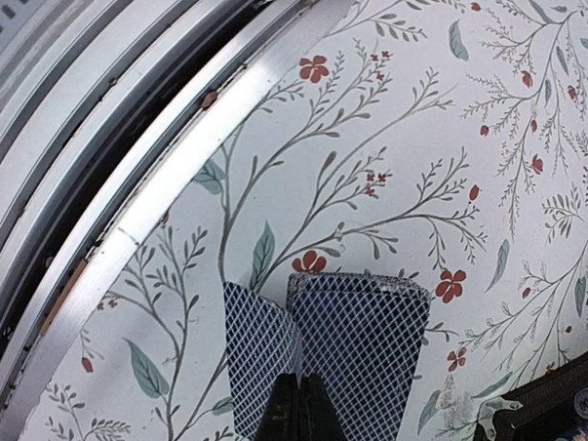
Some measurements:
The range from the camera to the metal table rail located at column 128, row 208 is 13.5 centimetres.
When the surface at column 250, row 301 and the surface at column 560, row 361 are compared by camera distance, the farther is the surface at column 560, row 361.
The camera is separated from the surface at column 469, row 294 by 16.1 centimetres.
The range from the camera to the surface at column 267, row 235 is 14.3 centimetres.
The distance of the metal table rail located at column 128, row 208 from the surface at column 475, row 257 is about 17.5 centimetres.
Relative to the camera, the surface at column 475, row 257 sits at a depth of 16.1 centimetres.
